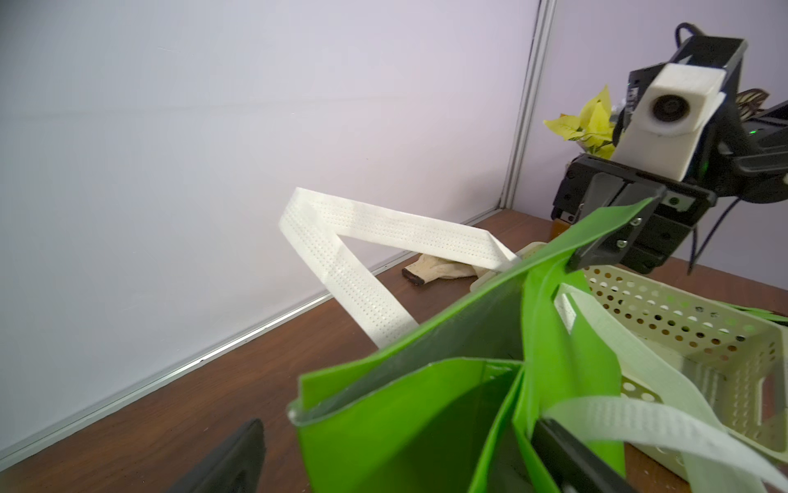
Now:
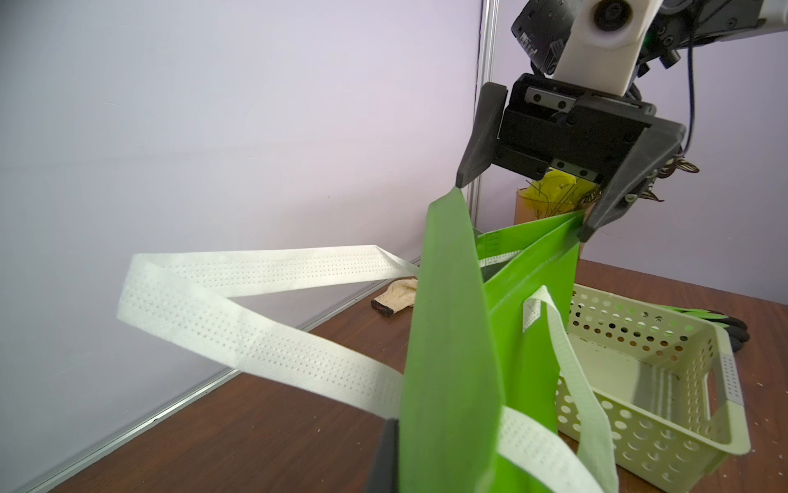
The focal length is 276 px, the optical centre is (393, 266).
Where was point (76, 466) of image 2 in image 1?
[139, 393]
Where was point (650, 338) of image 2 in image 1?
[700, 334]
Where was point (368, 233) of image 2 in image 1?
[403, 200]
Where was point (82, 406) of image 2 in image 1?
[141, 341]
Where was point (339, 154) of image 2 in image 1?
[380, 114]
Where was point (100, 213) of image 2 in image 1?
[155, 164]
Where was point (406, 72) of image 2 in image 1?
[458, 23]
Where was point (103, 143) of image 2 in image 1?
[156, 92]
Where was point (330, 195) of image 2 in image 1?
[368, 158]
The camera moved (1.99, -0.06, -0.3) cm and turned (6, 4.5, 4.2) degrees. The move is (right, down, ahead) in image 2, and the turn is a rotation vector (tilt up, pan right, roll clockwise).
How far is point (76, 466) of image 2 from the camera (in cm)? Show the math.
Same point in image 1: (139, 393)
Lens distortion: small, but non-square pixels can throw off triangulation
Depth ≈ 31.1 cm
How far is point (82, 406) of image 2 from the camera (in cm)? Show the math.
Same point in image 1: (141, 341)
Lens distortion: small, but non-square pixels can throw off triangulation
Depth ≈ 32.4 cm
